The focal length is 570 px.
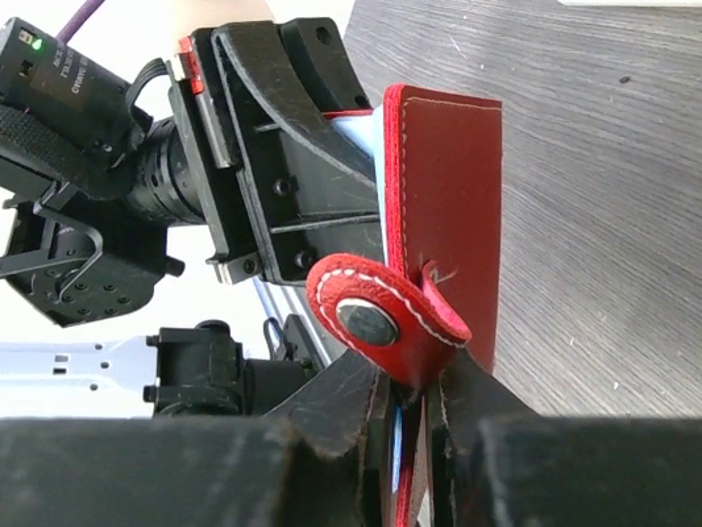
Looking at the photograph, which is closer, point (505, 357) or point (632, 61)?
point (632, 61)

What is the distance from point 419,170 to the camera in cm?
12.0

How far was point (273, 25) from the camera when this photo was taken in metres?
0.216

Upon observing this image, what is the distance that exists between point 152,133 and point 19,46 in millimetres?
58

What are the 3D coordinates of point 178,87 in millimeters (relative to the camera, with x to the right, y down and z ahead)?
(-62, -65, 217)

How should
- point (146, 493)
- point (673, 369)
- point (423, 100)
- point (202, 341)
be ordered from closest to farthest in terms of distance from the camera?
point (146, 493) → point (423, 100) → point (673, 369) → point (202, 341)

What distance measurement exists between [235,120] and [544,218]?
0.184 m

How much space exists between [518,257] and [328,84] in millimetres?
165

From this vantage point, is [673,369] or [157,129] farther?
[157,129]

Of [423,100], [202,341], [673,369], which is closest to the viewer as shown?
[423,100]

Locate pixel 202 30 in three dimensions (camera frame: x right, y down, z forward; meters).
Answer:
(-0.052, -0.082, 0.208)

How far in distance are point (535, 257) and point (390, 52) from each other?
0.965 feet

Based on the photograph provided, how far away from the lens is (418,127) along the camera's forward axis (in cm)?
11.8

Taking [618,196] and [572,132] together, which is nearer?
[618,196]

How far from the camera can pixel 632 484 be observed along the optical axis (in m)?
0.030

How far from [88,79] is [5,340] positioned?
0.872 feet

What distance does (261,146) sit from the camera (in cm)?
21.7

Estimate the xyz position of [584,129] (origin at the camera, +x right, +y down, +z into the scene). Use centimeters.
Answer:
(12.7, -7.3, 29.5)

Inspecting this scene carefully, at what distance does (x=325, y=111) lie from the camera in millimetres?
224

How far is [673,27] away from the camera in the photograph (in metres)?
0.252

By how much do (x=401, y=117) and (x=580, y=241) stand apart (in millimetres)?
205

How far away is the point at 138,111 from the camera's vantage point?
0.277 metres

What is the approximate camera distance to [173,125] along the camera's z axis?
264 millimetres
